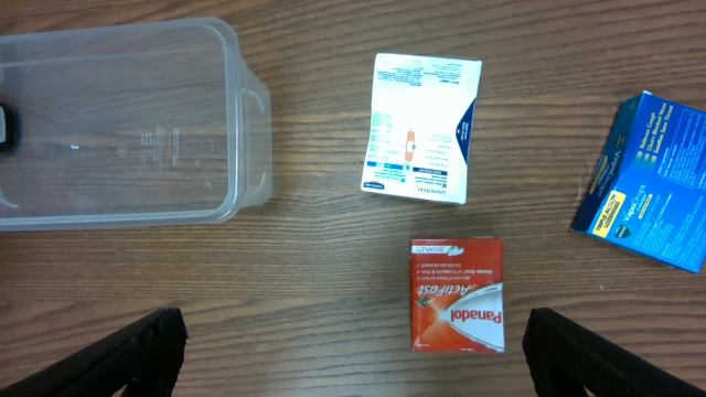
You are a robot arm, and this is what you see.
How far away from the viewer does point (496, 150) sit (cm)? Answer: About 30.1 cm.
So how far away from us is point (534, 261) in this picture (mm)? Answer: It's roughly 296 mm from the lens.
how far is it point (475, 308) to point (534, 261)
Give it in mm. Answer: It comes to 69 mm.
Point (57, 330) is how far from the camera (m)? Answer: The depth is 0.351 m.
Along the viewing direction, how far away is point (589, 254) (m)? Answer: 0.291 m.
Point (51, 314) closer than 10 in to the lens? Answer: No
